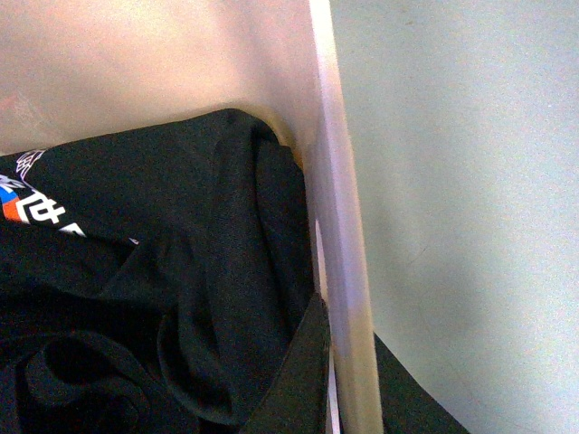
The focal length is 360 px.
1. Give the 3D distance separating the point at (431, 330) and the point at (401, 315). Measure in metres. Return JSON.
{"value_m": 0.027}
2. Depth to the point at (228, 300), please. Measure in metres. Return JSON.
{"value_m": 0.139}
3. How far from the point at (536, 66) is the point at (120, 278)? Measure in metres. Return JSON.
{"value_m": 0.370}
4. Let me know the depth of the point at (536, 66). Measure in metres. Return JSON.
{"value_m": 0.307}
5. What's farther from the viewpoint: the point at (120, 278) or the point at (401, 315)? Return JSON.
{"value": "point at (401, 315)"}
6. At what distance from the camera does the point at (229, 122) appear? Measure in metres. Return JSON.
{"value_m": 0.185}
